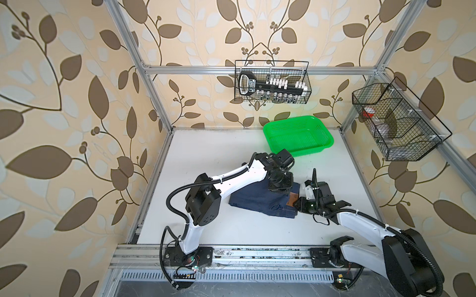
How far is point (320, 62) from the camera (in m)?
0.917
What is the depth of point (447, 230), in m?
0.625
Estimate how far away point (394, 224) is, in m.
0.845
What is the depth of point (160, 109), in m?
1.128
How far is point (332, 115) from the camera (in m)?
1.194
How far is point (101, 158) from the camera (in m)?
0.701
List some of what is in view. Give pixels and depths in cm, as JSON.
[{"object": "aluminium base rail", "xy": [135, 263], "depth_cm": 74.1}, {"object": "red capped clear bottle", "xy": [369, 112], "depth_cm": 82.4}, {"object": "aluminium frame structure", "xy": [450, 152], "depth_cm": 58.7}, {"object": "black handheld tool in basket", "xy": [248, 85], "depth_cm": 86.7}]
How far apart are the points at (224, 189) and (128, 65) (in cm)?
79.6
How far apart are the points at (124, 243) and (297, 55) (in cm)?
120.1
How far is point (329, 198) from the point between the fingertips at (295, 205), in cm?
22.5
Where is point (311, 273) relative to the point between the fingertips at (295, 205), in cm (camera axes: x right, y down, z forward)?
1.4, 21.3, -17.0
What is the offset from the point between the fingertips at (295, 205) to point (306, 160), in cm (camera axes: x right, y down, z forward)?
10.9, -20.5, 17.0
